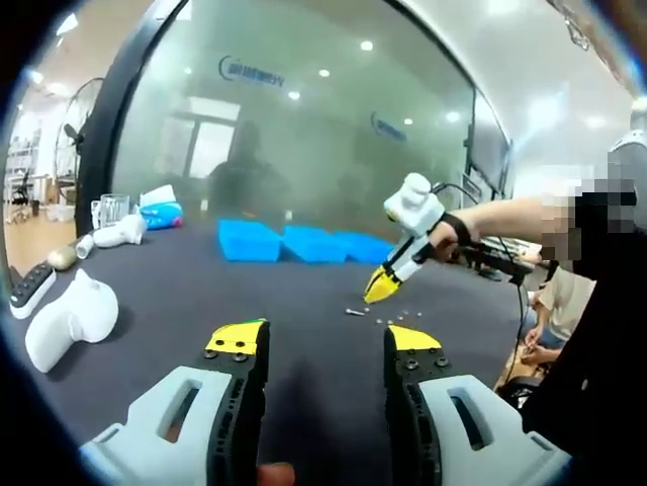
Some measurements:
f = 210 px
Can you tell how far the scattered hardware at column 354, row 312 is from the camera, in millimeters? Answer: 323
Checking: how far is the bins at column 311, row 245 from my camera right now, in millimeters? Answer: 480
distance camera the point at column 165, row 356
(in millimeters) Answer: 137
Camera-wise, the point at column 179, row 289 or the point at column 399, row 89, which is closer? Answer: point at column 179, row 289
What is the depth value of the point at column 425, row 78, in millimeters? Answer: 948
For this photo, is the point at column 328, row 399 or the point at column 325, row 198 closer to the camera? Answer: point at column 328, row 399
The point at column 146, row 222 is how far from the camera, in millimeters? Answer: 409
